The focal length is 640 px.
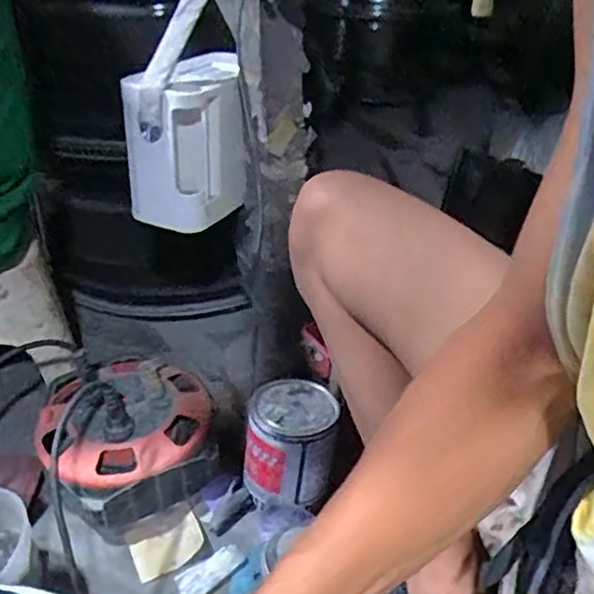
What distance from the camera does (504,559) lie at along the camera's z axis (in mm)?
459

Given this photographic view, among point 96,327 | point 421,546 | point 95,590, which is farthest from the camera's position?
point 96,327

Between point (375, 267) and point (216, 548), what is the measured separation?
395mm

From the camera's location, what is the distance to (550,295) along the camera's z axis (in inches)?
12.59

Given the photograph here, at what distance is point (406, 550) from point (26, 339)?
61.1cm

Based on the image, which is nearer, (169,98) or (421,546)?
(421,546)

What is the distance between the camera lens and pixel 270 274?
79.2 cm

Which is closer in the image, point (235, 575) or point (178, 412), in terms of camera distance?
point (235, 575)

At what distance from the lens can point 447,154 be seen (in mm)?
1463

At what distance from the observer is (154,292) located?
1043 millimetres

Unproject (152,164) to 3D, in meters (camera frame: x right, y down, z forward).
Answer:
(-0.150, -0.138, 0.666)

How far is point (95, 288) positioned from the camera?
1017mm

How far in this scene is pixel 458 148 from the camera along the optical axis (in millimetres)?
1492

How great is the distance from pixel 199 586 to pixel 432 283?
403 mm

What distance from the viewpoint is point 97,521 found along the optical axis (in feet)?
2.281

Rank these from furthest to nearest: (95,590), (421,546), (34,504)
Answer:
(34,504) > (95,590) > (421,546)

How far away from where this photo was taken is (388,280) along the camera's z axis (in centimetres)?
53.3

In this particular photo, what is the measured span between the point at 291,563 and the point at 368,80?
1.179 m

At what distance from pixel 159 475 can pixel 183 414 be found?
8.9 centimetres

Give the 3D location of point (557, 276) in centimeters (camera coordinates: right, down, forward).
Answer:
(12.8, -1.0, 31.0)

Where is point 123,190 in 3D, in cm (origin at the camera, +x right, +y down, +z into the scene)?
(-25.4, -15.6, 93.9)

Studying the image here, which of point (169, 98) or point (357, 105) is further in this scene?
point (357, 105)

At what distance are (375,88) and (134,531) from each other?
1.017 metres
